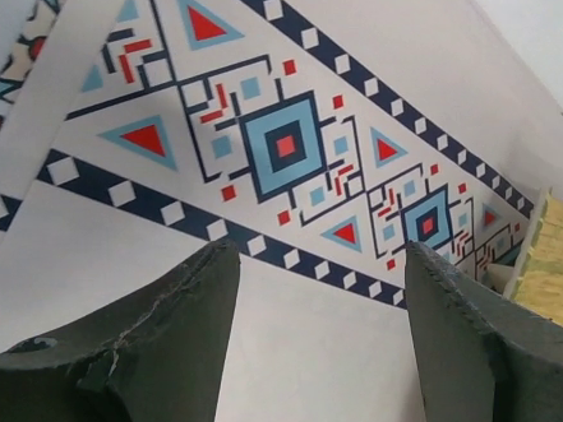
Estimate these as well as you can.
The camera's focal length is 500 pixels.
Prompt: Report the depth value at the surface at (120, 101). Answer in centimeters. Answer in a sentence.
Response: The depth of the surface at (120, 101) is 15.2 cm.

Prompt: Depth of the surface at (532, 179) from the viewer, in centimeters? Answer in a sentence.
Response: The distance between the lens and the surface at (532, 179) is 29.2 cm.

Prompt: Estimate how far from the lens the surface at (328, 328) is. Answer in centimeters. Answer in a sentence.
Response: The depth of the surface at (328, 328) is 22.5 cm.

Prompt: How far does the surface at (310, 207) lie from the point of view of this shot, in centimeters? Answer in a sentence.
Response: The surface at (310, 207) lies at roughly 20.2 cm from the camera.

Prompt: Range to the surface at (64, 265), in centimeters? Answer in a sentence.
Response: Measured from the camera, the surface at (64, 265) is 15.6 cm away.

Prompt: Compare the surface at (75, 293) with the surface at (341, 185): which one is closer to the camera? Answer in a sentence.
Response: Of the surface at (75, 293) and the surface at (341, 185), the one in front from the camera's view is the surface at (75, 293).

